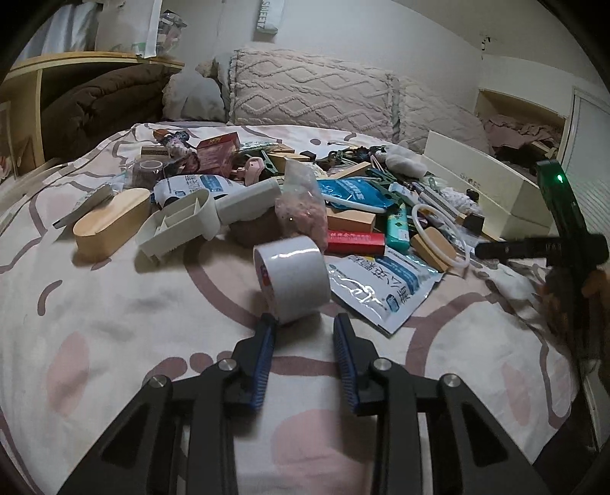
Q1. How much distance separates the camera from the red box seen at (354, 243)? Use millimeters. Roughly is fine. Tell me briefly.
A1. Depth: 175 mm.

Q2. Tell me if the foil pouch seen at (385, 291) is nearer to the camera than 70 mm. Return a boolean.
A2. False

Q3. From where the camera is, is the bedspread seen at (133, 316) the more distant one compared to the wooden box seen at (113, 225)? Return a boolean.
A3. False

Q4. Is the white tape roll seen at (291, 277) at less than 200 mm from the camera? Return a boolean.
A4. True

Q5. So is the spot at (106, 333) further from the camera than 50 mm, would you say? Return a boolean.
A5. True

Q6. Need to know the nearer one: the spot at (380, 386) or the spot at (388, 350). Tell me briefly.
A6. the spot at (380, 386)

